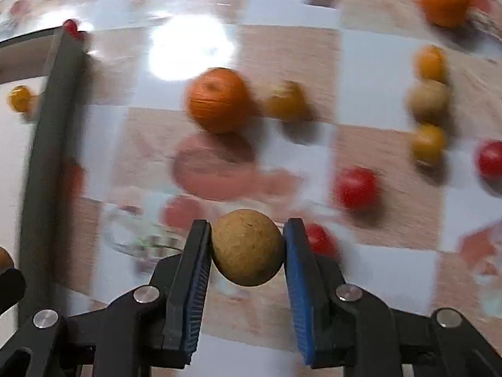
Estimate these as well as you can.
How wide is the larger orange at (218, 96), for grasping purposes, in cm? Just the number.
3.4

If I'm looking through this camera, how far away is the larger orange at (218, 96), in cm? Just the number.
16.9

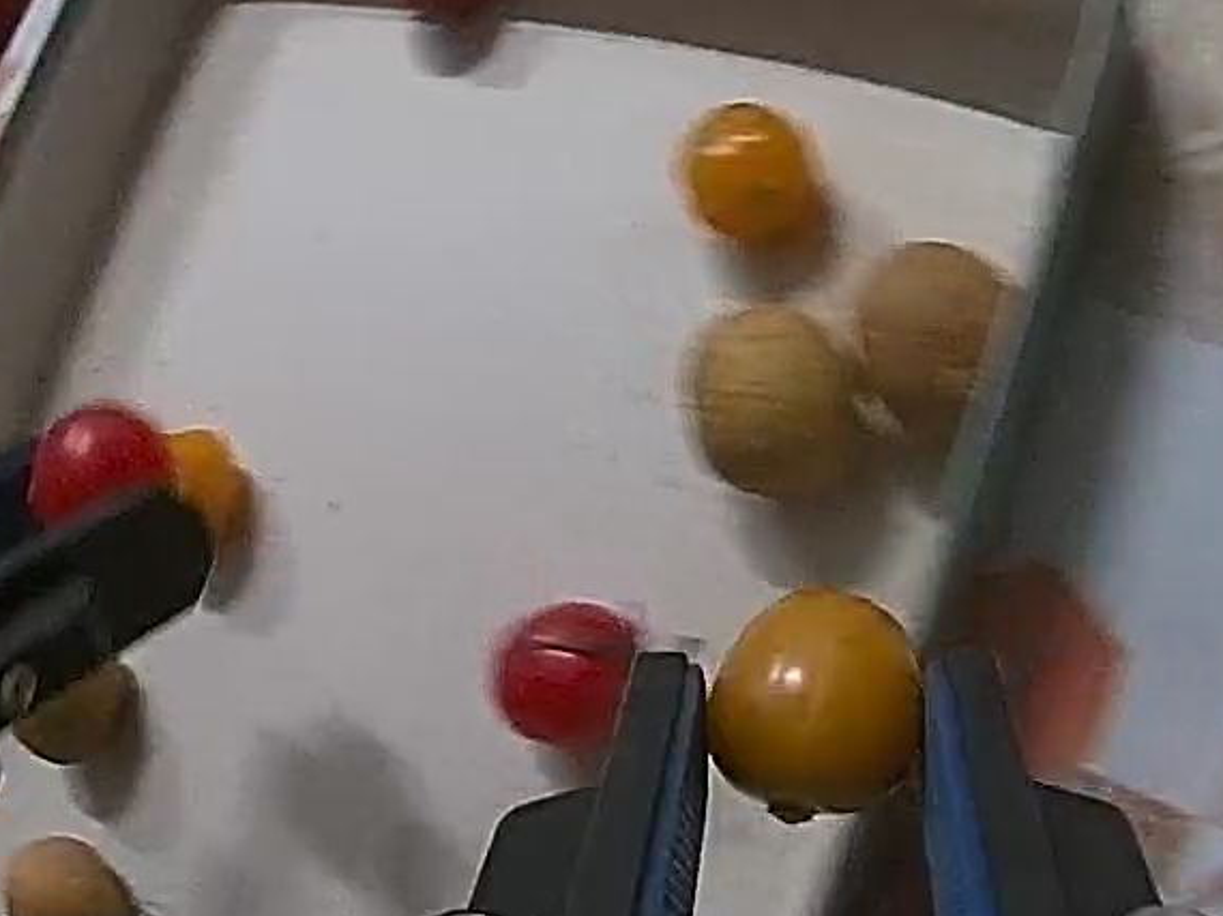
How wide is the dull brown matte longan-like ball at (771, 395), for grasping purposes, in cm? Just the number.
2.3

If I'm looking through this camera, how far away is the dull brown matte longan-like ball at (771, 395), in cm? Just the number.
17.8

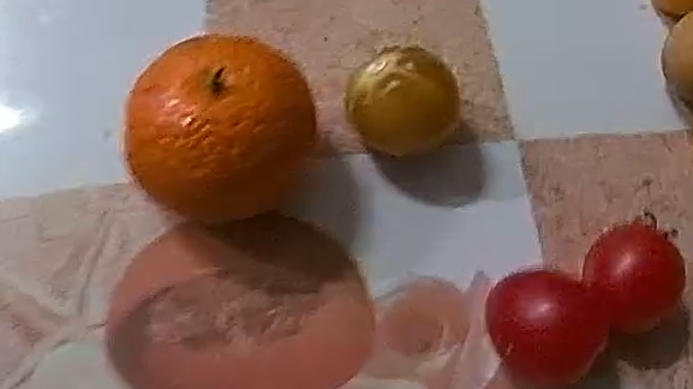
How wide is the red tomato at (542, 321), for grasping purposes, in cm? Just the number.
2.2

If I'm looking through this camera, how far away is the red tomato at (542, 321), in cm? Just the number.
13.3

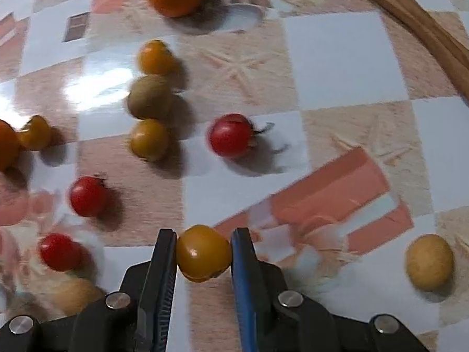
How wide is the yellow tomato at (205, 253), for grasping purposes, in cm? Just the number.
2.1

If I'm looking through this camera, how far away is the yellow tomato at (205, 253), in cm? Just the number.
11.0

